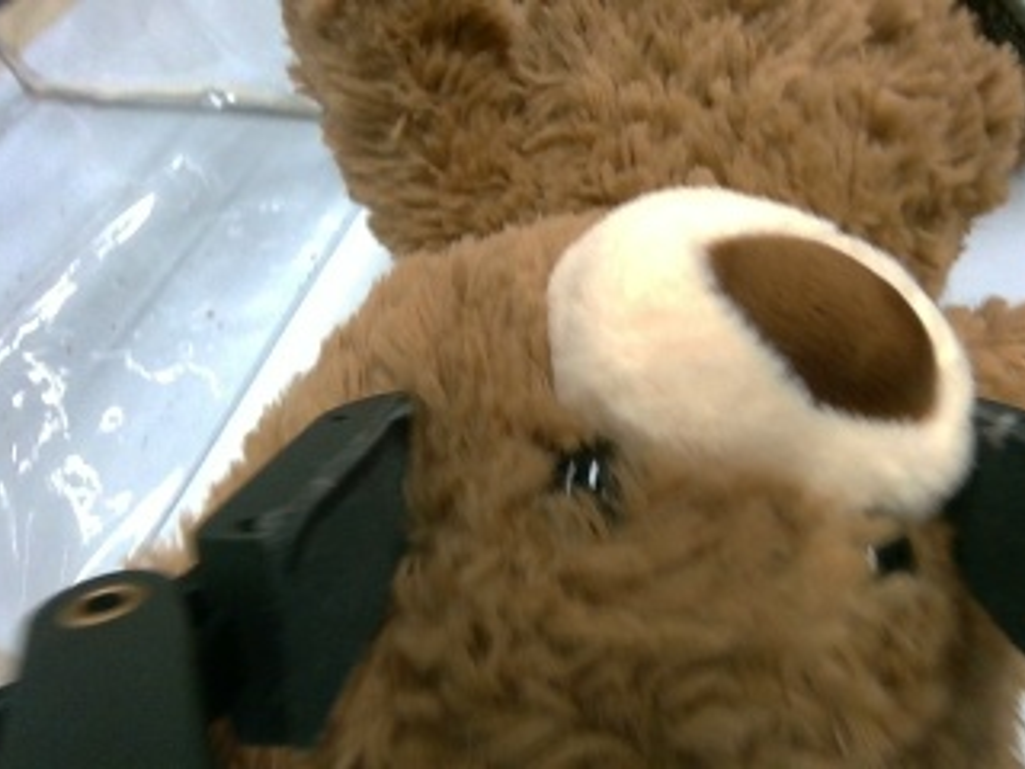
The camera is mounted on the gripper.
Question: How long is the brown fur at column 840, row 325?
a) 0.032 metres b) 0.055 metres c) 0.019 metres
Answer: a

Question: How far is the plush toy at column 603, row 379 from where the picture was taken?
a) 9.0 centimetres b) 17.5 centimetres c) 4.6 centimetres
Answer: a

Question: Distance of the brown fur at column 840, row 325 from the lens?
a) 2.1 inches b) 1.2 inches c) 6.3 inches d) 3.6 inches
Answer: d

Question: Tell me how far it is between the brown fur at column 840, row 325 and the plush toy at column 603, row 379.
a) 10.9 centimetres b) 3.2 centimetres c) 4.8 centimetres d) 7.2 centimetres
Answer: b

